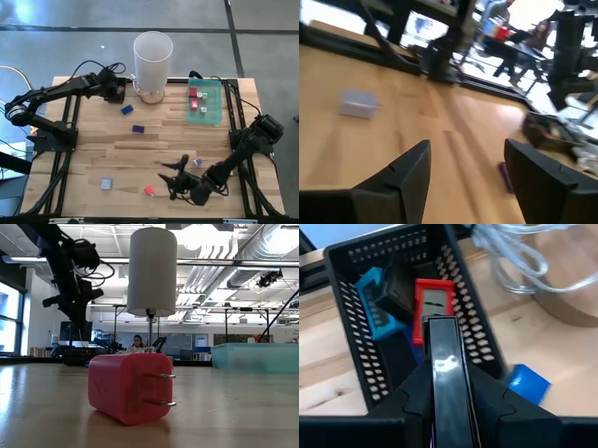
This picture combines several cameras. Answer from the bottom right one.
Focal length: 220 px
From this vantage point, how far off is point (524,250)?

20.8 cm

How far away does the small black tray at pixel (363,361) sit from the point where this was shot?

16.8 cm

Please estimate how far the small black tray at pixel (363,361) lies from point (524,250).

17.2 cm

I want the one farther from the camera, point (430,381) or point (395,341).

point (395,341)

